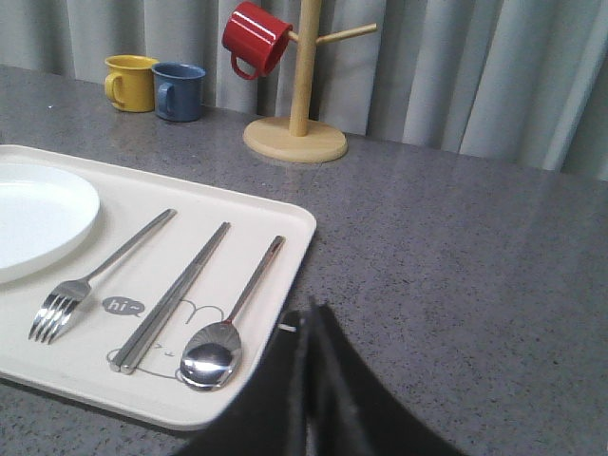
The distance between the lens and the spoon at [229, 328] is 33 cm.
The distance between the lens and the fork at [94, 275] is 37 cm.
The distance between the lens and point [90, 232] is 42 cm.
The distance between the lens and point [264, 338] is 33 cm.
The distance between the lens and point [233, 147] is 63 cm.
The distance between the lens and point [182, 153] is 59 cm.
